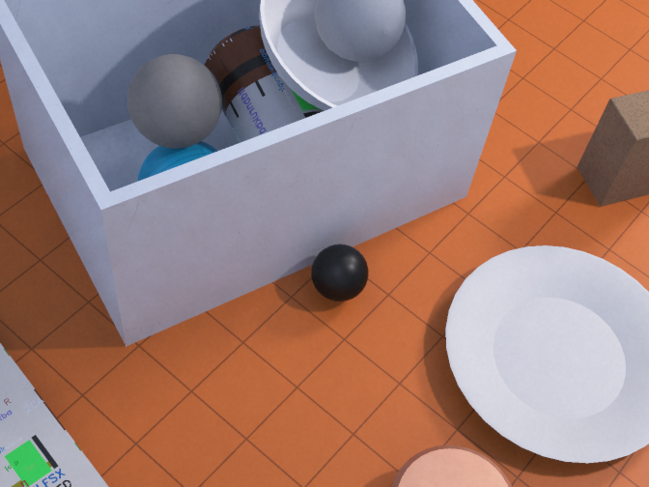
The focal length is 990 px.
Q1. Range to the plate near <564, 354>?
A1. Approximately 73.4 centimetres.

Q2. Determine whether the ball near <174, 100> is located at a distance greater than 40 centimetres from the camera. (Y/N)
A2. Y.

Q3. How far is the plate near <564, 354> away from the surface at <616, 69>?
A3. Approximately 31.5 centimetres.

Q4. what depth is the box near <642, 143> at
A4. Approximately 75.2 centimetres.

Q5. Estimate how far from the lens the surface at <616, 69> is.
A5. Approximately 90.9 centimetres.

